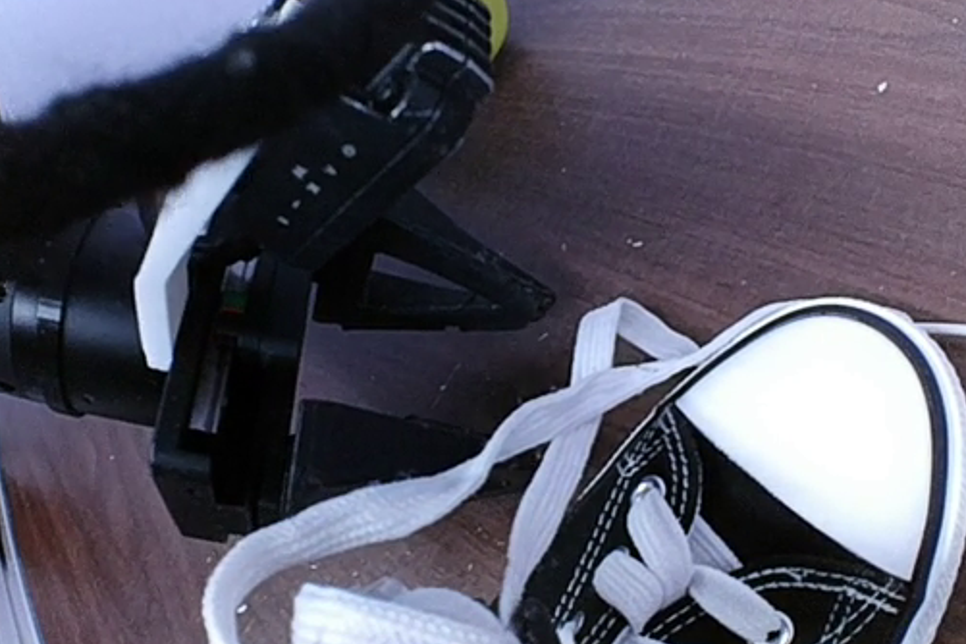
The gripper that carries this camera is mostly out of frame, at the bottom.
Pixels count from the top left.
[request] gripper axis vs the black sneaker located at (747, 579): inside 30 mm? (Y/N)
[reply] N
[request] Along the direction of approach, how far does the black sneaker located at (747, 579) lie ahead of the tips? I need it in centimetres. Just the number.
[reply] 1.7
